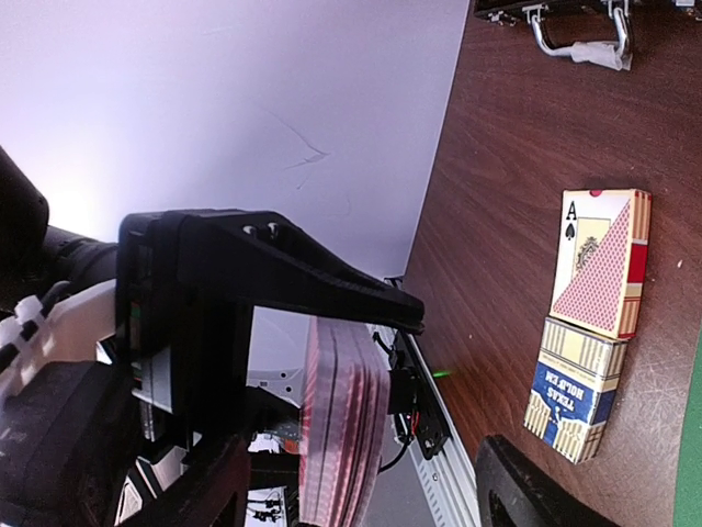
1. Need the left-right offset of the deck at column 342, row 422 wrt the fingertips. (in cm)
left by 0.5 centimeters
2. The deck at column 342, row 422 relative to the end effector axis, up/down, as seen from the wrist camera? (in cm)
up by 1.7 centimeters
